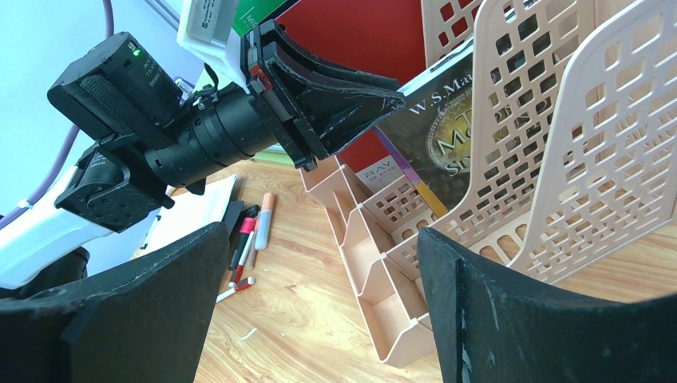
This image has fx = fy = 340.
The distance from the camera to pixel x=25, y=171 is 30.6 inches.
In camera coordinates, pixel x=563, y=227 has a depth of 10.8 inches.
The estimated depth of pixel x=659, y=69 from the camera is 7.3 inches.
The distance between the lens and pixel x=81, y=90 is 8.7 inches.
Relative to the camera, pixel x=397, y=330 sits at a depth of 16.0 inches.
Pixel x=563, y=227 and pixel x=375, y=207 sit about 8.4 inches from each other.
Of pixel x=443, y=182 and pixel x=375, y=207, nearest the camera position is pixel x=443, y=182.
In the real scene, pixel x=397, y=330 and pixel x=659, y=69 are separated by 13.3 inches, point to point.
